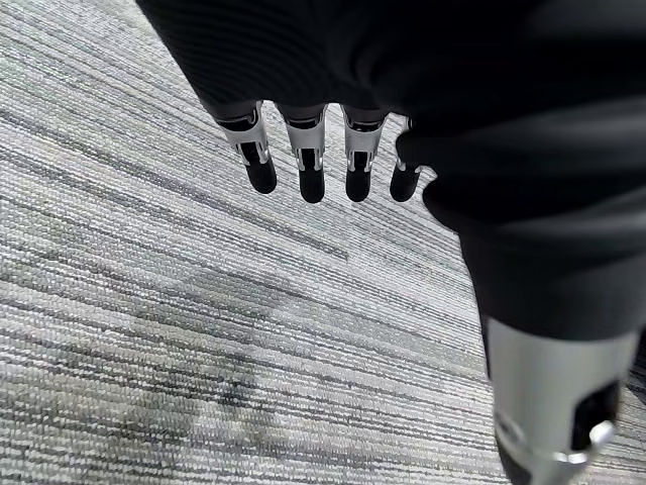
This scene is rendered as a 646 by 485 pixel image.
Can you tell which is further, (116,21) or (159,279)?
(116,21)

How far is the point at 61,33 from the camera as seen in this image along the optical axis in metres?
0.322

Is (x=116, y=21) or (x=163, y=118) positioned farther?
(x=116, y=21)

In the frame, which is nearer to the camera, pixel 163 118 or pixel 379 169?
pixel 163 118

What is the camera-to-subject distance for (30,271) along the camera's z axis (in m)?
0.210

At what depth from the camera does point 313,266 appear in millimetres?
343

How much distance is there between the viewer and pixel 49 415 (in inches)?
7.07

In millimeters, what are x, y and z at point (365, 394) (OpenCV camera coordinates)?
(33, 125, 295)

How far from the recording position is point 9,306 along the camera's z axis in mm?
194

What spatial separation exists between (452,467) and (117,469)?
0.917 ft

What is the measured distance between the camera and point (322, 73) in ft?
0.245

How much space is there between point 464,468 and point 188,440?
0.261 m

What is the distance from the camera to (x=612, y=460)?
43.1cm

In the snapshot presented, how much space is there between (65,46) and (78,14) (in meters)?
0.067

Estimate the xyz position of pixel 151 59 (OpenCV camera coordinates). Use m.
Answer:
(-0.210, -0.238, 0.373)

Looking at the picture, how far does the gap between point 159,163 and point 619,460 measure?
0.696m

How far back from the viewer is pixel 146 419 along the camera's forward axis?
20.2 centimetres

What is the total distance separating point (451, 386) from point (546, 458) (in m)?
0.312

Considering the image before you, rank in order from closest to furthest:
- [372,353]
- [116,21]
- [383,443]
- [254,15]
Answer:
[254,15] < [383,443] < [372,353] < [116,21]

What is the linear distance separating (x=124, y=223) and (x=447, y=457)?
35.9cm

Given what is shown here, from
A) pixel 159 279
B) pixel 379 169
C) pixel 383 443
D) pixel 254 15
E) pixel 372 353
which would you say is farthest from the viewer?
pixel 379 169

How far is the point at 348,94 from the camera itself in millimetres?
83

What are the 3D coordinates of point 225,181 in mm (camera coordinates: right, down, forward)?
(-112, -85, 338)
